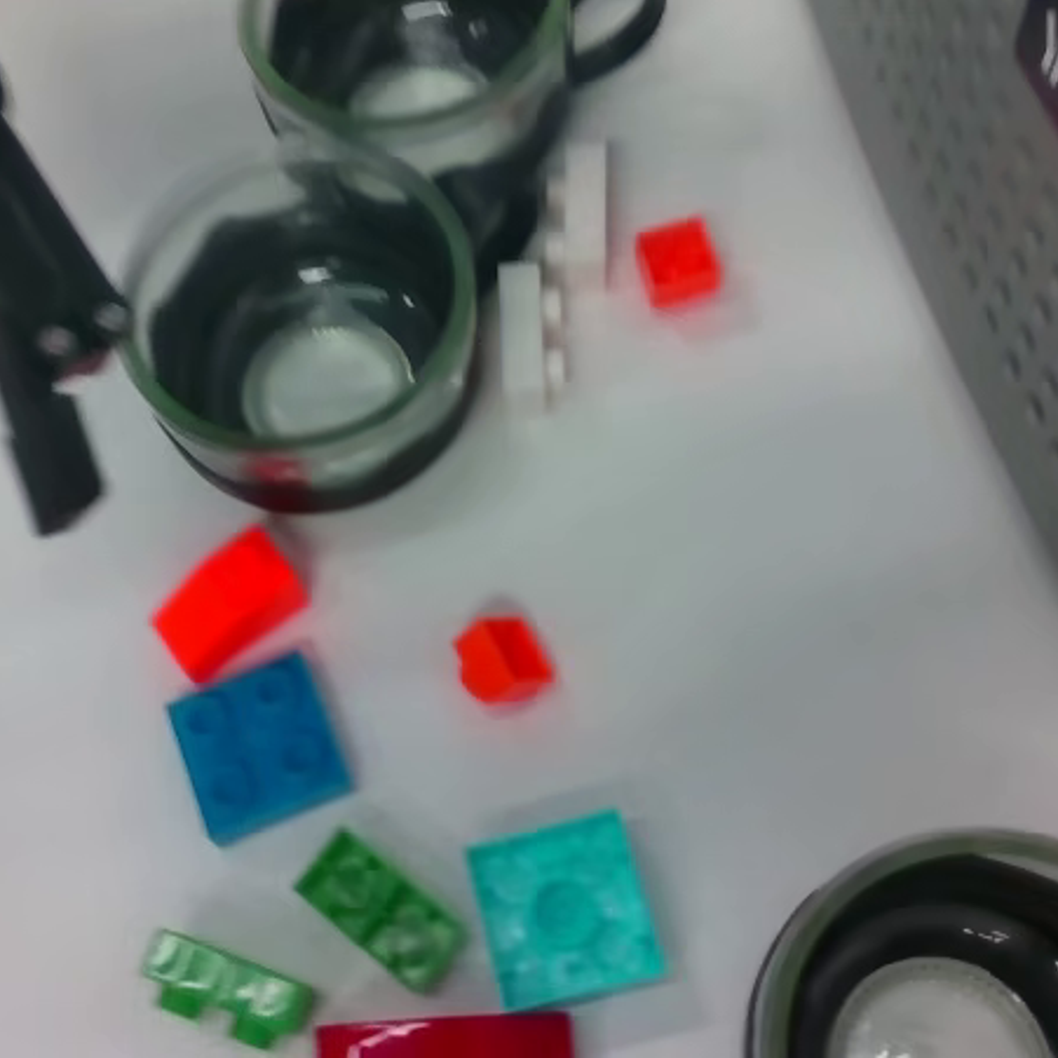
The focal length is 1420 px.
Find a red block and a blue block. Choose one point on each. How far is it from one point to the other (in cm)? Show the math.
Red block: at (242, 589), depth ~ 29.8 cm
Blue block: at (259, 747), depth ~ 29.1 cm
Offset in the image plane ~ 3.2 cm
Depth offset = 29.8 - 29.1 = 0.7 cm
Total distance = sqrt(offset in the image plane**2 + depth offset**2) = sqrt(3.2**2 + 0.7**2) = 3.3 cm
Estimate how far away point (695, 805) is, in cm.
28.3
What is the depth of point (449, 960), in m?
0.274
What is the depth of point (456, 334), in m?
0.285
